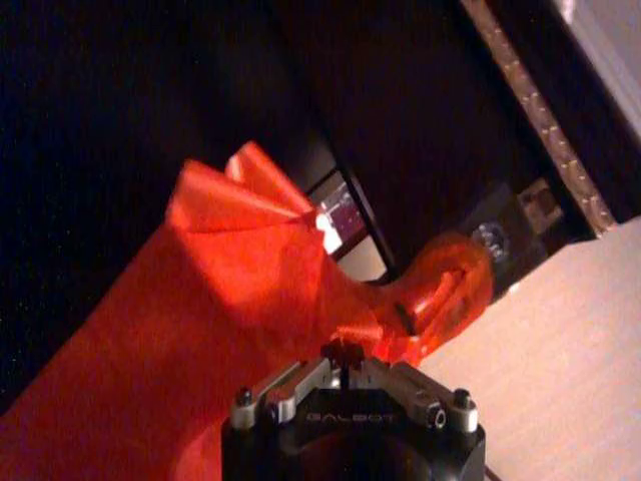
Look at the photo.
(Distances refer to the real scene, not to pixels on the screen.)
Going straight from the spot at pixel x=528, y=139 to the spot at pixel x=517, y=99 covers 2.5 cm.
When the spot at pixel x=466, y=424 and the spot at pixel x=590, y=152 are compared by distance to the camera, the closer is the spot at pixel x=466, y=424.
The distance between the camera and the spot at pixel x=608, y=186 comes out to 22.7 cm.
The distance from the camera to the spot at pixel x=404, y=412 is 13.1 cm.
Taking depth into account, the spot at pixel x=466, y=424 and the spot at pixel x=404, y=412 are 2.3 cm apart.
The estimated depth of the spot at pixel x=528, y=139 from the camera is 25.5 cm.
